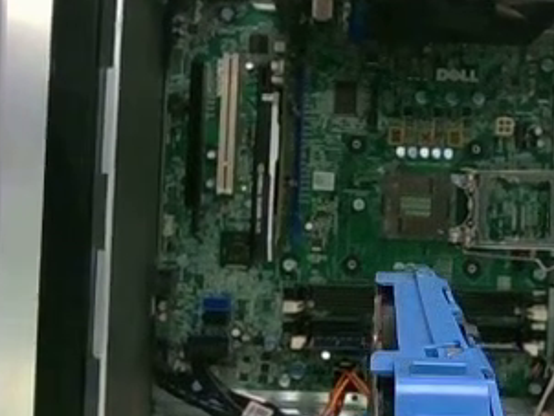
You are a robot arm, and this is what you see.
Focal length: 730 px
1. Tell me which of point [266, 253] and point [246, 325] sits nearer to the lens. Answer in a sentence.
Point [266, 253] and point [246, 325] differ in depth, and the closer of them is point [266, 253].
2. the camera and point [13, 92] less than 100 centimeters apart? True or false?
true
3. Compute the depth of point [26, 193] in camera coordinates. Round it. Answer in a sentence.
Seen from the camera, point [26, 193] lies at a depth of 50 centimeters.
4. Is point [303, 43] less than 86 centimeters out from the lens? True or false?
true
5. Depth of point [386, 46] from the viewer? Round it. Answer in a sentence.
Point [386, 46] sits 45 centimeters from the camera.
